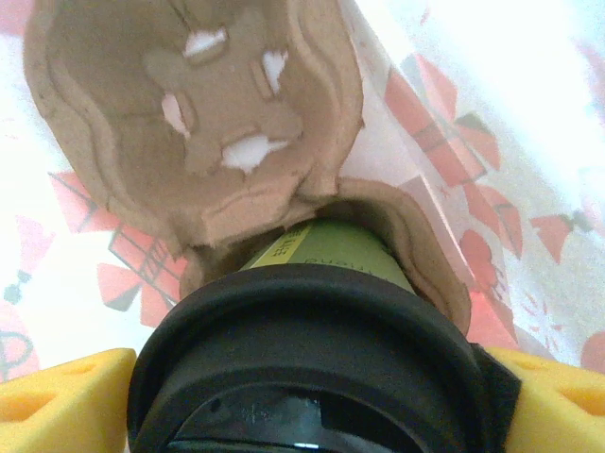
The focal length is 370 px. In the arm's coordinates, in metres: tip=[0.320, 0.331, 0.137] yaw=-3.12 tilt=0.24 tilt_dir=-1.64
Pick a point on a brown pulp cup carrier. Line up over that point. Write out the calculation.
Brown pulp cup carrier: pixel (189, 113)
Going straight down, the gripper lands at: (304, 367)
Gap right in the picture ~ -0.051 m
Gap up in the picture ~ 0.071 m
Picture right, in the arm's axes = (cos(yaw), sin(yaw)) = (cos(-3.12), sin(-3.12)) = (-1.000, -0.022)
Picture up, in the arm's axes = (-sin(yaw), cos(yaw)) = (0.022, -1.000)
Move = gap right * picture right + gap up * picture up = -0.051 * (-1.000, -0.022) + 0.071 * (0.022, -1.000) = (0.053, -0.070) m
Goal = tip + move = (0.320, 0.331) + (0.053, -0.070) = (0.373, 0.261) m
Length of the move = sqrt(0.053**2 + (-0.070)**2) = 0.088 m
Lined up before moving (within 0.02 m)? 0.088 >= 0.02, so no
